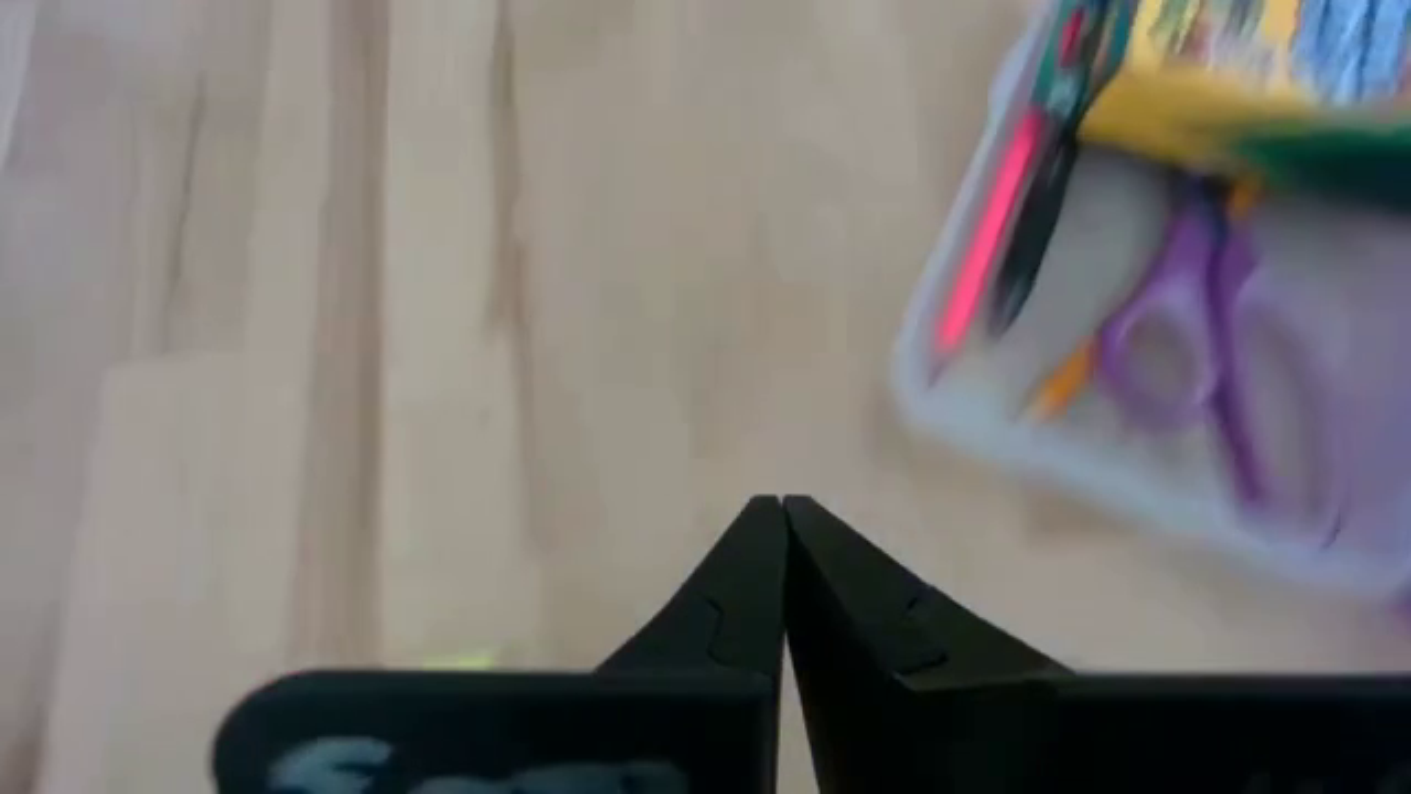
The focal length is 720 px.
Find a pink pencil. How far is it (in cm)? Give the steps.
Pixel: (982, 254)
Edge pixels: (941, 356), (1039, 110)
Apparent span = sqrt((1039 - 941)^2 + (356 - 110)^2) = 265 px
Actual span ≈ 8.3 cm
Depth = focal length * actual span / apparent span = 720 * 8.3 / 265 = 22.6 cm
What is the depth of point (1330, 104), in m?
0.189
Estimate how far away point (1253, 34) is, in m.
0.199
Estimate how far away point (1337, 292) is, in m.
0.209
